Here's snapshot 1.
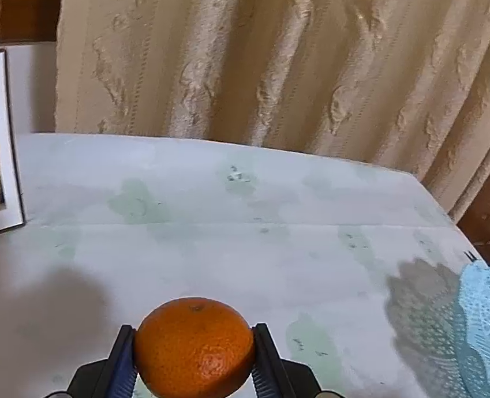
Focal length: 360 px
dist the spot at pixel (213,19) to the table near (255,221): 294 mm
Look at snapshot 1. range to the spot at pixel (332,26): 592 mm
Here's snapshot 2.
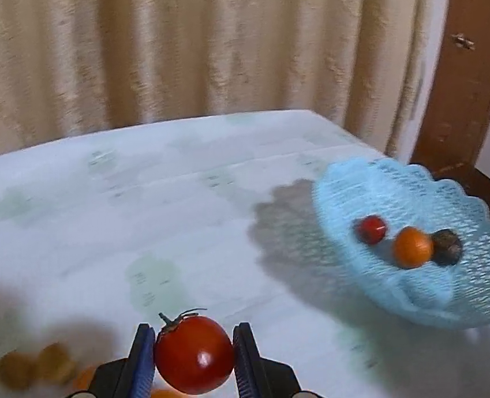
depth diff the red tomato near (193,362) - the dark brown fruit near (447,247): -196 mm
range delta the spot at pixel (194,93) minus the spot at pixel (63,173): 334 mm
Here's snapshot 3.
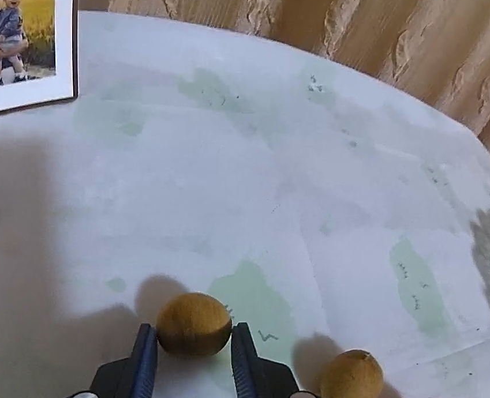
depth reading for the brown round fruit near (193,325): 114 mm
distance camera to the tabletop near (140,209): 165 mm
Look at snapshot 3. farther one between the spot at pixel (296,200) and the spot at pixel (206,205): the spot at pixel (296,200)
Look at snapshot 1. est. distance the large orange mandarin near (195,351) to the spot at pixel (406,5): 814 mm
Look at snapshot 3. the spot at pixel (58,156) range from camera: 170 mm
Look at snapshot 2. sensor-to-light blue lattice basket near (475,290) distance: 272 mm
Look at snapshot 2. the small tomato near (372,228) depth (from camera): 315 mm
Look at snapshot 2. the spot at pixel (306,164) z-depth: 447 mm
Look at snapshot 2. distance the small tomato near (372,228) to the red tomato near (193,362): 251 mm
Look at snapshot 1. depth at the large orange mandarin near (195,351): 93 mm
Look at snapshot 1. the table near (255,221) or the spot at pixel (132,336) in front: the spot at pixel (132,336)
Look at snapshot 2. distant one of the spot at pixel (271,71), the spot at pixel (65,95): the spot at pixel (271,71)
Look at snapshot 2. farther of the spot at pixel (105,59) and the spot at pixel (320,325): the spot at pixel (105,59)
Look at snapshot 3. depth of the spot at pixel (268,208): 196 mm
